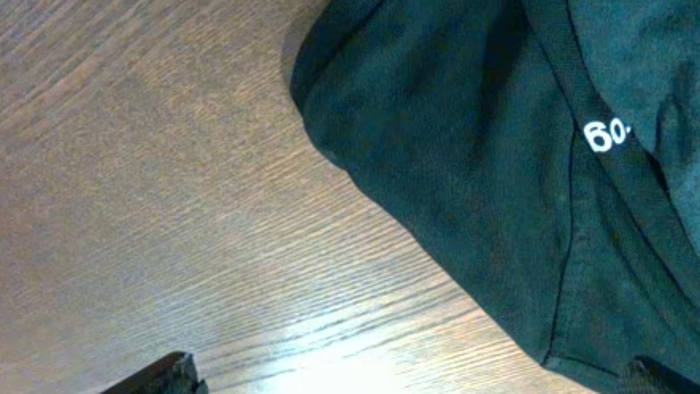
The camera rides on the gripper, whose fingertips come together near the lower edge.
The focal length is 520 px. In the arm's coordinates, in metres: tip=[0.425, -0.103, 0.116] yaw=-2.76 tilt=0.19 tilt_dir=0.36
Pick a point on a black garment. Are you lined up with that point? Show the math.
Black garment: at (542, 146)
Where the gripper would land: (464, 168)
Offset right in the picture ≈ 0.027 m
Offset up in the picture ≈ 0.009 m
Picture right, in the arm's axes = (cos(yaw), sin(yaw)) = (cos(-2.76), sin(-2.76)) = (-0.928, -0.372)
Picture up, in the arm's axes = (-sin(yaw), cos(yaw)) = (0.372, -0.928)
Move = offset right · picture right + offset up · picture up = 0.027 · (-0.928, -0.372) + 0.009 · (0.372, -0.928) = (-0.022, -0.018) m
Target = tip + move = (0.425, -0.103) + (-0.022, -0.018) = (0.403, -0.121) m
Length of the move = √((-0.022)² + (-0.018)²) = 0.028 m
Lined up (within 0.02 m)? 0.028 ≥ 0.02, so no
